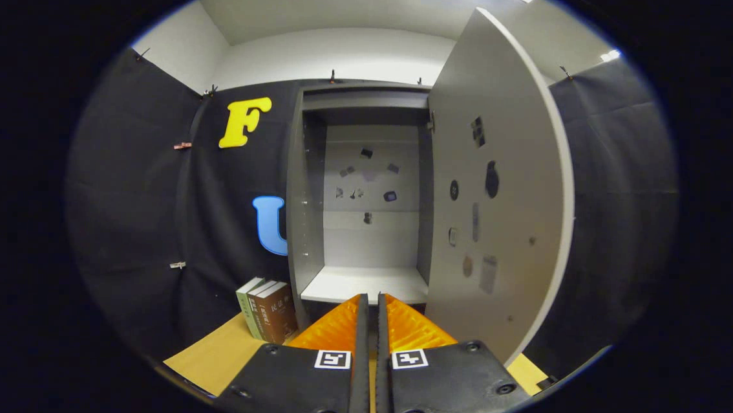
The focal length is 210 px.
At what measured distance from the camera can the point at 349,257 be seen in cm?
77.8

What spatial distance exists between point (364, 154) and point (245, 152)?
62.9 centimetres

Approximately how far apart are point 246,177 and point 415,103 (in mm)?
844

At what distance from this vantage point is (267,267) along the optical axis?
0.922m

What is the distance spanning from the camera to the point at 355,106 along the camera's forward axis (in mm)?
514

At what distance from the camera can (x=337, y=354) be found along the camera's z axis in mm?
67

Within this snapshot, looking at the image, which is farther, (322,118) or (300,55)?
(300,55)

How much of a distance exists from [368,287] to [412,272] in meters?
0.204

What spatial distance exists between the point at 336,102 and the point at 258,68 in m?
1.008

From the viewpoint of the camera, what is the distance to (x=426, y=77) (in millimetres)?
1015

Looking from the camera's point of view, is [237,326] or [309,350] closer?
[309,350]

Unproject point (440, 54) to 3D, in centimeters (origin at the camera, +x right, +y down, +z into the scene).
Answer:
(49.8, -119.9, 102.8)

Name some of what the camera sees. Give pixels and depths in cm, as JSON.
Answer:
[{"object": "white bottom shelf", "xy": [366, 283], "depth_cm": 60.6}]

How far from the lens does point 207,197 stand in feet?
2.801

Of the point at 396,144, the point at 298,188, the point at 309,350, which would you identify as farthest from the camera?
the point at 396,144

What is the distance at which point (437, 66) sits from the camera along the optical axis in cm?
102.4

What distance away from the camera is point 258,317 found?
1.873ft

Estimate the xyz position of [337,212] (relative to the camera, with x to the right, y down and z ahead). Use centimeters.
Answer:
(-10.9, 2.6, 77.9)
